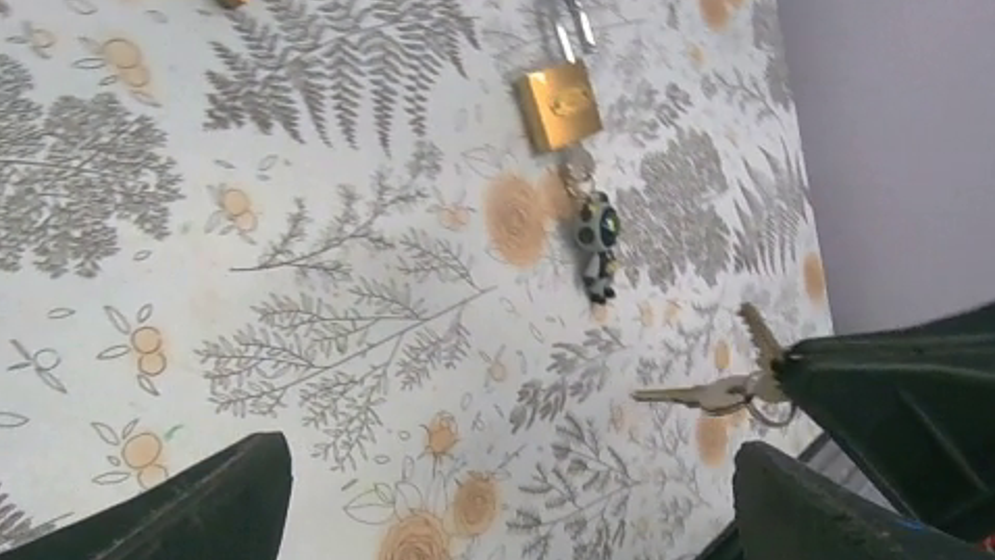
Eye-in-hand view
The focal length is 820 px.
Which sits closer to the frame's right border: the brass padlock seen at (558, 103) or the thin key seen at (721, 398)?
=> The thin key
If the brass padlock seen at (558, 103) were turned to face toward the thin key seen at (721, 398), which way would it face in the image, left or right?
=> Right
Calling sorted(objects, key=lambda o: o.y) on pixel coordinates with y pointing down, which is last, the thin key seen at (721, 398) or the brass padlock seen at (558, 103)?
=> The thin key
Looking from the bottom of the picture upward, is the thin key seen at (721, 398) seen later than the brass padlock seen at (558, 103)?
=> No
